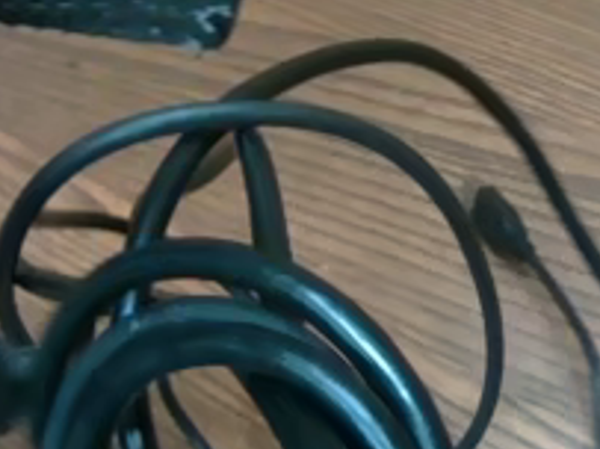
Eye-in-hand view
Looking at the surface at (385, 426) and the surface at (48, 51), the one further back is the surface at (48, 51).
Along the depth axis, the surface at (530, 69) lies beyond the surface at (332, 441) by 33 centimeters.
The camera sees the surface at (388, 217) at a depth of 40 centimeters.
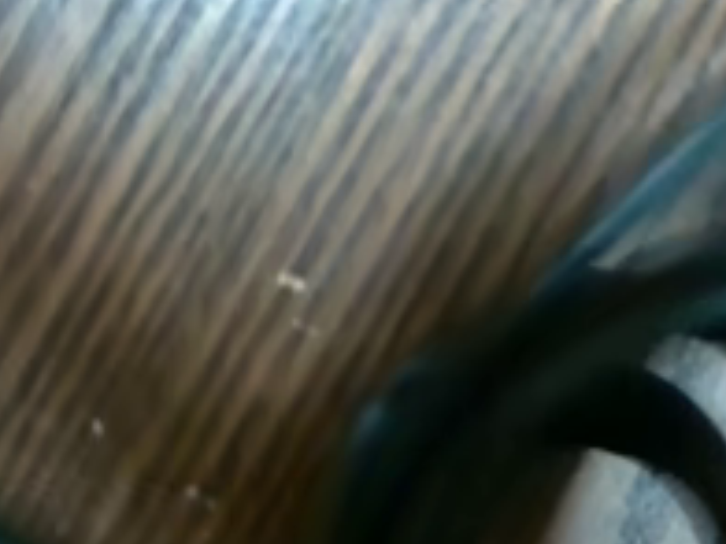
The camera sees the surface at (283, 408) at a depth of 12 centimeters.
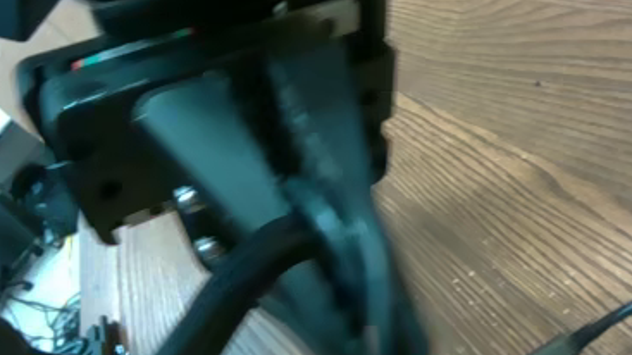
The camera sees the surface at (202, 147) at a depth of 12 centimeters.
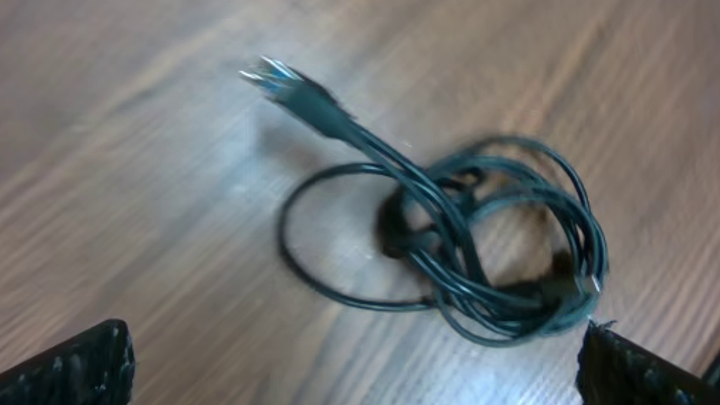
The camera sees the surface at (550, 326) at a depth of 24 centimeters.
